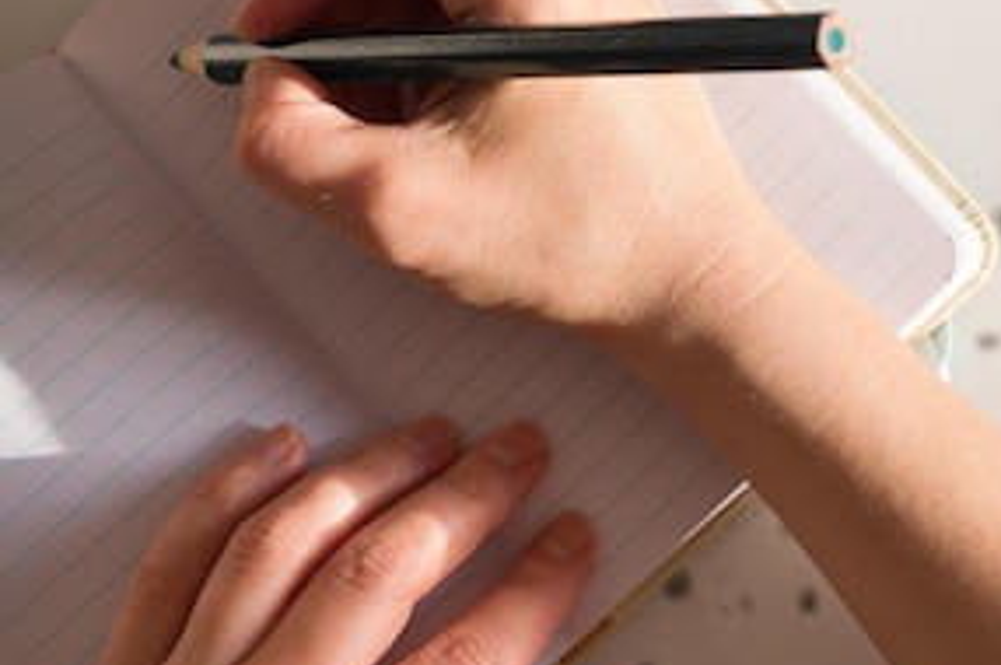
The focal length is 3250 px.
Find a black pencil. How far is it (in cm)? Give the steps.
Location: (537, 50)
Endpoints: (173, 64), (845, 36)
Size in pixels = sqrt((845 - 173)**2 + (64 - 36)**2) = 673 px
Real size ~ 12.5 cm
Depth = focal length * real size / size in pixels = 3250 * 12.5 / 673 = 60.4 cm
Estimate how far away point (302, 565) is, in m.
0.69
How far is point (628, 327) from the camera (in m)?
0.69
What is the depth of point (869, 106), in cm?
71.2
